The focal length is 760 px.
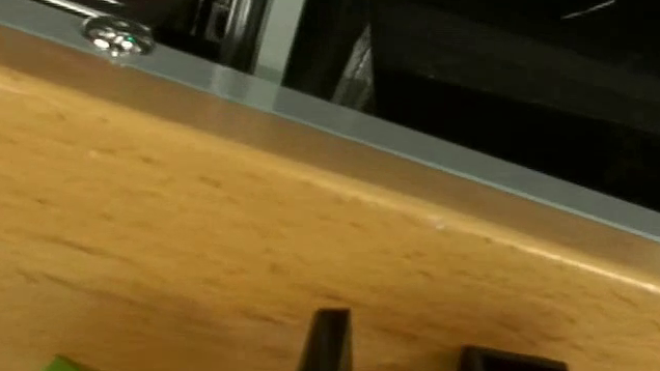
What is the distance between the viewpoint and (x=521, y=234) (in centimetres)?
20.5

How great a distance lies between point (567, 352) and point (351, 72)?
0.14m

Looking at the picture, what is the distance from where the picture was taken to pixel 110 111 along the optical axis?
196 mm

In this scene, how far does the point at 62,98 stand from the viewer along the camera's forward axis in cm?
19.5

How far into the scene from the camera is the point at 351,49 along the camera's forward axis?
0.966 ft

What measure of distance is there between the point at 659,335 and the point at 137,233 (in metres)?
0.15

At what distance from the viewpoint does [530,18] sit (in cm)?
28.2

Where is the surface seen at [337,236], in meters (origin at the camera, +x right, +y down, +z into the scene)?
(0.002, 0.014, 0.204)

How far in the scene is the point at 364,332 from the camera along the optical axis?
8.40 inches

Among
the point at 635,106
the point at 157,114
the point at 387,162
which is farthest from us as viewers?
the point at 635,106

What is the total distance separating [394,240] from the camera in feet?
0.67

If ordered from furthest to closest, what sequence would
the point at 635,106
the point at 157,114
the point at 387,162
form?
the point at 635,106, the point at 387,162, the point at 157,114

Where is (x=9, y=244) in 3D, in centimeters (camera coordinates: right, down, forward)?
(-8.3, 1.6, 20.9)

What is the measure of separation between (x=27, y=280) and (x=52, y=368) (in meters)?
0.03

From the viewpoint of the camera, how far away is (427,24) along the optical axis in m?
0.28

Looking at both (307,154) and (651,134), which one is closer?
(307,154)

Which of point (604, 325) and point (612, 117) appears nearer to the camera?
point (604, 325)

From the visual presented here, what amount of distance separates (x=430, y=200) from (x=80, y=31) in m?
0.12

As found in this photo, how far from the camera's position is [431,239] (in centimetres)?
20.3

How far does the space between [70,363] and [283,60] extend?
0.418 feet

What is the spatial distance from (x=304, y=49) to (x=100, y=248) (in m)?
0.12

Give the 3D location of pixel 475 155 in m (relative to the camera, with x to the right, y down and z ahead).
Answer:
(0.051, -0.010, 0.263)

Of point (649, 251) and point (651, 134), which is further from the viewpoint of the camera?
point (651, 134)
